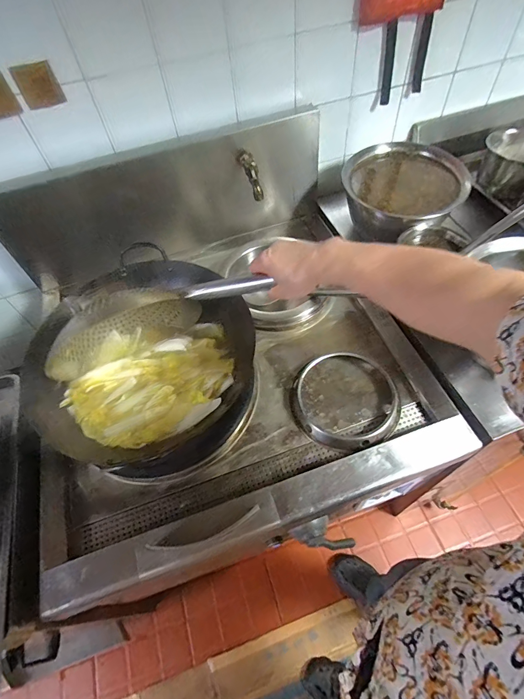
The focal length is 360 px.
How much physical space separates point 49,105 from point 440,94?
96.6cm

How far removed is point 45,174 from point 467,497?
5.427 ft

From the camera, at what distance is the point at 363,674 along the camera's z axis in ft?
1.122

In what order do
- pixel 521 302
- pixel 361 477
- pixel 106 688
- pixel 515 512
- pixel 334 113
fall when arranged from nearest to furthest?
pixel 521 302 < pixel 361 477 < pixel 334 113 < pixel 106 688 < pixel 515 512

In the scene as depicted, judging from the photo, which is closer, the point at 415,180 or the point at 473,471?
the point at 415,180

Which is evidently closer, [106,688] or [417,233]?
[417,233]

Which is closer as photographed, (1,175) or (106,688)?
(1,175)

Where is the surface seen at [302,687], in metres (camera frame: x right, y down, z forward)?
(0.121, 1.017, 1.093)

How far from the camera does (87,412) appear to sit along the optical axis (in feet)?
2.248

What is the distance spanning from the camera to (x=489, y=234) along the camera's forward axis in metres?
0.825

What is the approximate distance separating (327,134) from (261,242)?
34.0 cm

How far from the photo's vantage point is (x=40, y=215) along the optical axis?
2.911 ft

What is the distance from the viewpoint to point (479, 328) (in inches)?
14.64

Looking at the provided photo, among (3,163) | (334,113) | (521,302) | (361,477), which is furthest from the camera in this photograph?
(334,113)

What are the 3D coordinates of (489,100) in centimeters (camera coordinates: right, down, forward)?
(66.3, -72.7, 105.9)

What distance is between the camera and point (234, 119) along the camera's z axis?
0.865 m

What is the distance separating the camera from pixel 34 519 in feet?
2.228

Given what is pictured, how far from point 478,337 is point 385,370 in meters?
0.399

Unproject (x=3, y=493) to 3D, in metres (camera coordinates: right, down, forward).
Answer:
(-0.486, 0.271, 0.682)

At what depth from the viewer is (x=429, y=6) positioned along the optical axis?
0.790 metres

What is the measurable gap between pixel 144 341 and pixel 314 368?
376 millimetres

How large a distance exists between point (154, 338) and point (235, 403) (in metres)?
0.232

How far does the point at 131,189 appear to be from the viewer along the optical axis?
91.0cm
